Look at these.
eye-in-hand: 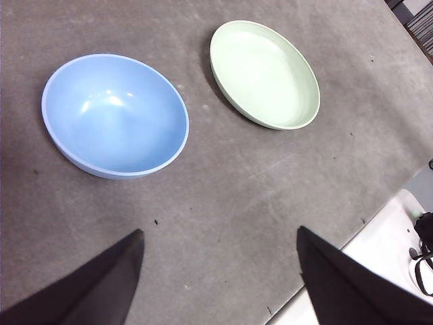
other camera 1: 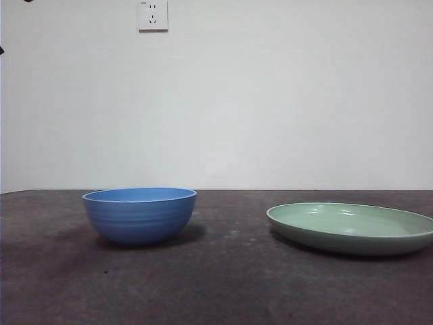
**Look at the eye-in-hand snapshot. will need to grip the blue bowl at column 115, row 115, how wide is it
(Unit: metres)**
around 0.138 m

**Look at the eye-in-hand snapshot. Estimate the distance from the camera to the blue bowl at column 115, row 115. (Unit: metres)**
around 0.340 m

